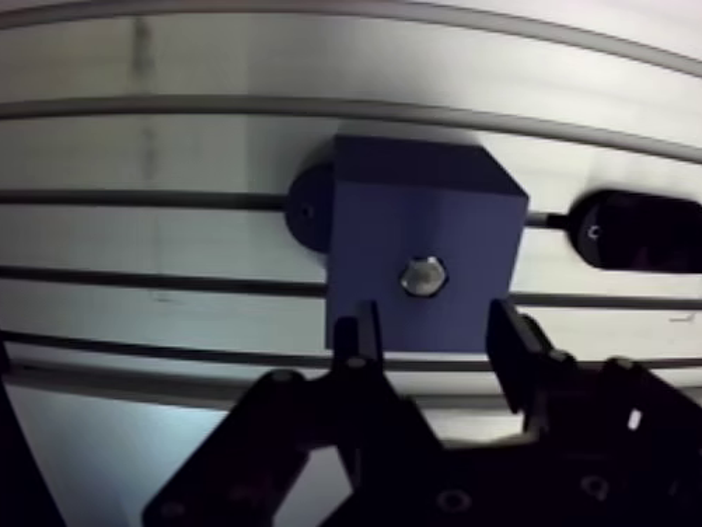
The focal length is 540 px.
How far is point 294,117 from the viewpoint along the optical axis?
249mm

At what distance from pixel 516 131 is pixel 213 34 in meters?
0.156

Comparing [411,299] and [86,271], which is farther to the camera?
[86,271]

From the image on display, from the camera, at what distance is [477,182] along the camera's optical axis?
205mm

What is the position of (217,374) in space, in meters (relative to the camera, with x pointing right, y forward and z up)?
(-0.082, 0.322, -0.069)

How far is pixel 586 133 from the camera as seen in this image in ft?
0.859

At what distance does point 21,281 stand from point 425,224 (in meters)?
0.246

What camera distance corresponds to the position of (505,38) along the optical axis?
0.764 feet

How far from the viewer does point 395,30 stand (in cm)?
23.1

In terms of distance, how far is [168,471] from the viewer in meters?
0.346

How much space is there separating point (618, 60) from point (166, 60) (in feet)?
0.737

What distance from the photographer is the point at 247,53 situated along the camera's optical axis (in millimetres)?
233

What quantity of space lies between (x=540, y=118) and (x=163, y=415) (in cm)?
28.2

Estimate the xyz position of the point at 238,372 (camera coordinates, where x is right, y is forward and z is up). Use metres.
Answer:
(-0.069, 0.321, -0.067)

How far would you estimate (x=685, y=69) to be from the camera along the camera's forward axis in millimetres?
243

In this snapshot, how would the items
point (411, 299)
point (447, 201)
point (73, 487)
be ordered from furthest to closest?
point (73, 487) → point (411, 299) → point (447, 201)

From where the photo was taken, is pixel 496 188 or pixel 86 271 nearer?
pixel 496 188

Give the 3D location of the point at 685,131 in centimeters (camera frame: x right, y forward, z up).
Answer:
(18.9, 25.4, 7.5)

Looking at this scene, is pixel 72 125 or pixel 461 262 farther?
pixel 72 125

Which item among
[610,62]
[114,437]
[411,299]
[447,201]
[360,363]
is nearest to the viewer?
[360,363]

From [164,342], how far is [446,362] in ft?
0.563

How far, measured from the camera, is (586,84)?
243 millimetres

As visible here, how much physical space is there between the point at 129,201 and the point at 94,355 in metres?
0.111
